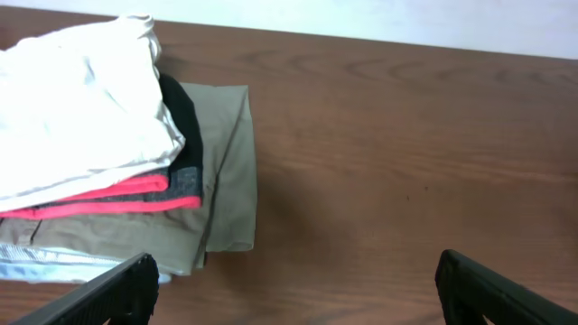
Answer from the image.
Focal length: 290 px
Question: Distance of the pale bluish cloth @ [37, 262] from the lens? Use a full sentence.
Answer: From the lens, the pale bluish cloth @ [37, 262] is about 27.9 cm away.

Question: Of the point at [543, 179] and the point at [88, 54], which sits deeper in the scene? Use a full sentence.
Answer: As for the point at [543, 179] and the point at [88, 54], the farther away is the point at [543, 179].

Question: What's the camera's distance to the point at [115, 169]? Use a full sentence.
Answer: By my estimate, the point at [115, 169] is 28.9 cm from the camera.

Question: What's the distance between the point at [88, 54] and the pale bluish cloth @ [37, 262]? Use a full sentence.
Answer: The distance from the point at [88, 54] to the pale bluish cloth @ [37, 262] is 22.2 cm.

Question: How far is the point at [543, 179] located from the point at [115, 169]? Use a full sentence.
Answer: Measured in 3D, the distance from the point at [543, 179] to the point at [115, 169] is 61.9 cm.

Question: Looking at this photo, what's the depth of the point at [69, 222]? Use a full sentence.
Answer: Measured from the camera, the point at [69, 222] is 29.2 cm away.

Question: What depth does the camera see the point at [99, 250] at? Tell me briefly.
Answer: The depth of the point at [99, 250] is 28.5 cm.

